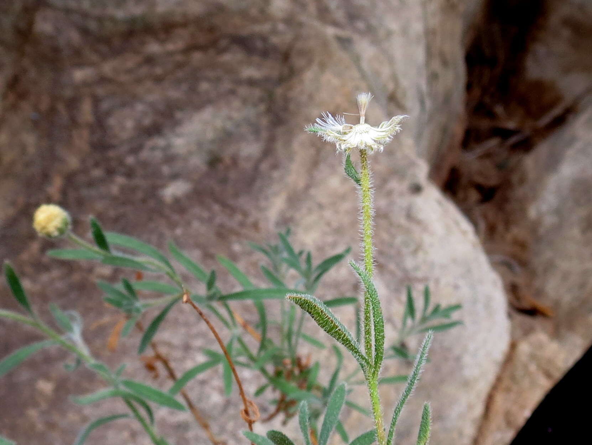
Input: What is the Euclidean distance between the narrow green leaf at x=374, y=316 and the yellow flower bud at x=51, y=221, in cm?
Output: 11.1 cm
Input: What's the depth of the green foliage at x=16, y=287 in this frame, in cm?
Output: 20.9 cm
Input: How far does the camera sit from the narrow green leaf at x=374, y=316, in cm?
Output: 12.8 cm
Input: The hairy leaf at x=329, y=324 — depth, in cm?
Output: 12.9 cm
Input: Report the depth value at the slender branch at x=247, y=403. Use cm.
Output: 19.0 cm
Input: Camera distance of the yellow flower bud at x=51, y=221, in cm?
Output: 19.4 cm
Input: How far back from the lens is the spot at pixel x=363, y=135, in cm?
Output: 13.3 cm
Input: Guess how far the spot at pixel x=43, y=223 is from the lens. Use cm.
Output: 19.3 cm
